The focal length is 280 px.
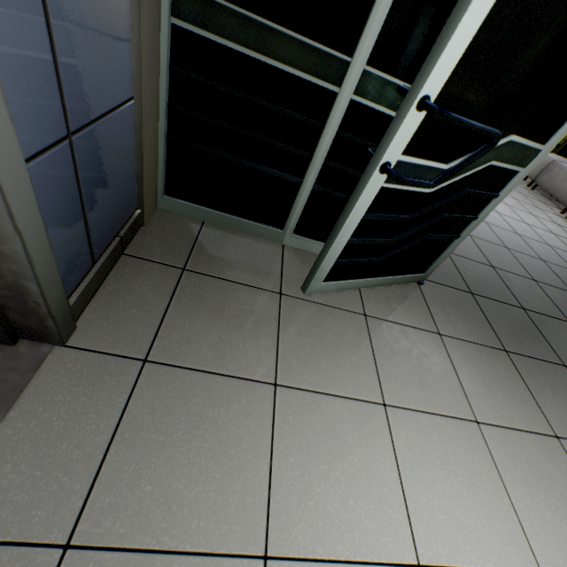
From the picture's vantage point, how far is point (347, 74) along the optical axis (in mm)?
1175

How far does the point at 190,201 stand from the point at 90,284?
0.76 m

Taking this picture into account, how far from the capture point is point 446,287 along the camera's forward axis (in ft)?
6.86

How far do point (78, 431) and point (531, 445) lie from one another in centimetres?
189

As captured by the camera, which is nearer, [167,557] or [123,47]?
[167,557]

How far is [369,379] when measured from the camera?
1308 millimetres

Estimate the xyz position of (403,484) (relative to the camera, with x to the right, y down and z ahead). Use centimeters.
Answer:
(44, 74, 104)

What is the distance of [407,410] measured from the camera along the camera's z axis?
1.26 metres

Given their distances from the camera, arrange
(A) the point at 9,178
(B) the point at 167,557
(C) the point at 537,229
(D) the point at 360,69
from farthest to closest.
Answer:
(C) the point at 537,229 → (D) the point at 360,69 → (B) the point at 167,557 → (A) the point at 9,178

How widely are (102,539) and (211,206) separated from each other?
1450 mm

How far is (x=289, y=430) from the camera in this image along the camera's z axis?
3.41 feet

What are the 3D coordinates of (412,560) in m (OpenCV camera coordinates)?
(0.41, 0.87, 0.89)

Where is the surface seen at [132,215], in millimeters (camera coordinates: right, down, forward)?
(-735, -330, 1379)

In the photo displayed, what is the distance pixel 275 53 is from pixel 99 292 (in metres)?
1.21

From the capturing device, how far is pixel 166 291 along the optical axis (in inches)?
50.2

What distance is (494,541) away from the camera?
3.31 feet

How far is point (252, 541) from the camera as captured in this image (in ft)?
2.62

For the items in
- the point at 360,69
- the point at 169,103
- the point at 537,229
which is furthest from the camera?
the point at 537,229

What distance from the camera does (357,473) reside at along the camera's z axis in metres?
1.01

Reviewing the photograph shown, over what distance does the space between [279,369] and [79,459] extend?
2.28 ft

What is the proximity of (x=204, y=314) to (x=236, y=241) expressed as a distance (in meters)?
0.57

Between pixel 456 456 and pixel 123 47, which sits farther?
pixel 456 456

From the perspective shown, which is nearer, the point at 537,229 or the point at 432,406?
the point at 432,406
